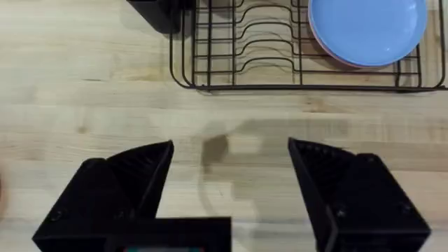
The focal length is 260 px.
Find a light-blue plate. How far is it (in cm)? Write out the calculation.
Pixel: (369, 30)
Opposite edges: (314, 33), (423, 33)
Size in the image = 423 − 314 = 109 px
Real size ≈ 16.4 cm
Depth = focal length × real size ÷ size in the image = 260 × 16.4 ÷ 109 = 39.1 cm
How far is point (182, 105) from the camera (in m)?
0.425
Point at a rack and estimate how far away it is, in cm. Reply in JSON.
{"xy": [241, 49], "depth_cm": 43.4}
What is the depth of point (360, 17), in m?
0.396
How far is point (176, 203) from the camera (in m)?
0.411
